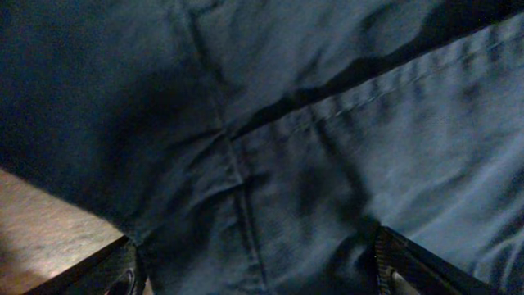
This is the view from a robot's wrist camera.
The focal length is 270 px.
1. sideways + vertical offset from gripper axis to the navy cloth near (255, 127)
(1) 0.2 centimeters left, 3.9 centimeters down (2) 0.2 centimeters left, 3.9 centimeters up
(2)
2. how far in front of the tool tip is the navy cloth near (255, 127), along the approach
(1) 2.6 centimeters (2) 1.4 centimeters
(2)
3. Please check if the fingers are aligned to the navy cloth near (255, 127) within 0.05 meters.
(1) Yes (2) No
(1)
